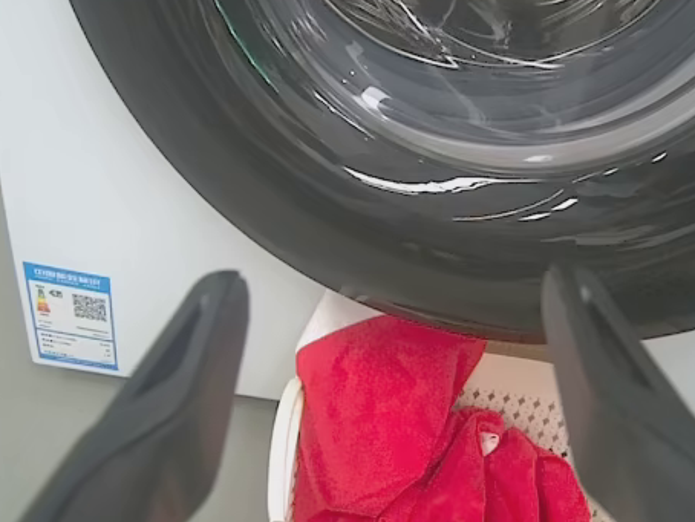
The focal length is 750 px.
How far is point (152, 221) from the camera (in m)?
0.540
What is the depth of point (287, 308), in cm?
57.6
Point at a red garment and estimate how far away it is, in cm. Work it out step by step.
Position in the image: (383, 374)
Opposite edges: (301, 417), (441, 451)
Apparent span = √((441 - 301)² + (451 - 417)²) = 144 px
Physical span ≈ 9.9 cm
Depth = focal length × physical span / apparent span = 750 × 9.9 / 144 = 51.6 cm
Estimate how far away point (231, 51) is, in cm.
43.4
